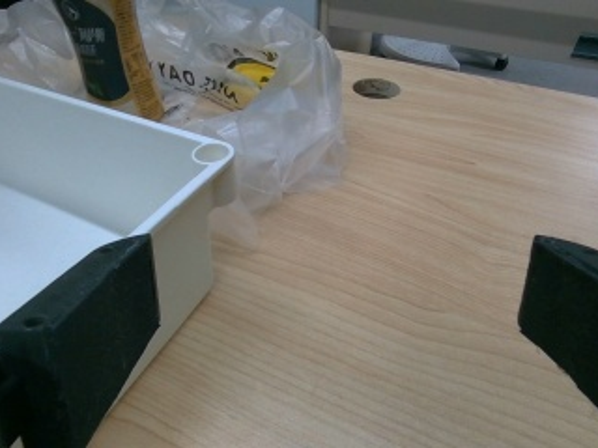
Please compare the point at (208, 25) and the point at (243, 122) and say which is nearer to the camera.
Answer: The point at (243, 122) is closer.
Identify the one closer to the camera: the point at (527, 346) or the bag near (271, 84).
Answer: The point at (527, 346) is nearer the lens.
Looking at this photo, what's the depth of the point at (516, 363)?
Answer: 19.7 cm.
